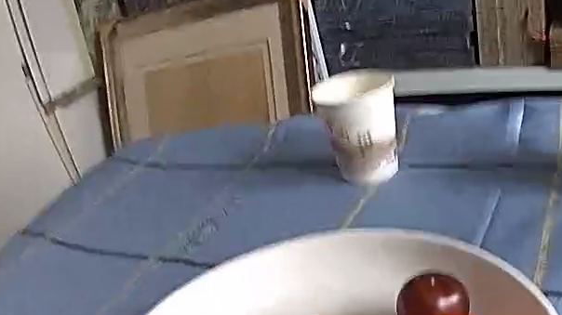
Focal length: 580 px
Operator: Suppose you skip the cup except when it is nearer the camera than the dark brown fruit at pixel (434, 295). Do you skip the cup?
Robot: yes
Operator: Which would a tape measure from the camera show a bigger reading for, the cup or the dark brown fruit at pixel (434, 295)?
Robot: the cup
